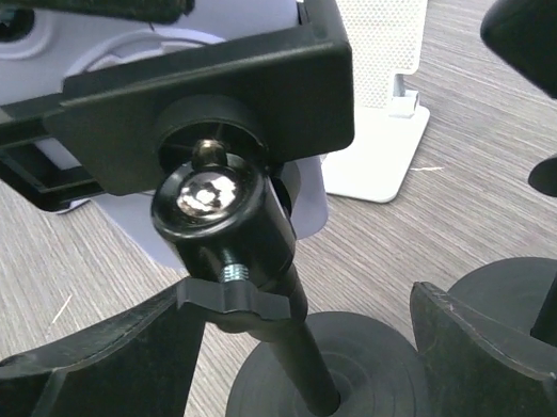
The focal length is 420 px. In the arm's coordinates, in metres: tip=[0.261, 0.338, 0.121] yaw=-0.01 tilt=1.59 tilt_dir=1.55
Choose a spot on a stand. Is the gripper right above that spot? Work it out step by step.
Stand: pixel (297, 345)
Going straight down, the gripper lands at: (306, 293)
Error right in the picture ≈ -0.006 m
Error up in the picture ≈ -0.013 m
Picture right, in the arm's axes = (cos(yaw), sin(yaw)) = (cos(-0.01), sin(-0.01)) = (1.000, -0.010)
Picture up, in the arm's axes = (-sin(yaw), cos(yaw)) = (0.010, 1.000)
Move = error right × picture right + error up × picture up = -0.006 × (1.000, -0.010) + (-0.013) × (0.010, 1.000) = (-0.006, -0.013) m
Goal = tip + move = (0.261, 0.338) + (-0.006, -0.013) = (0.255, 0.325) m
Distance to move = √((-0.006)² + (-0.013)²) = 0.014 m
Lined up (within 0.02 m)? 0.014 < 0.02, so yes
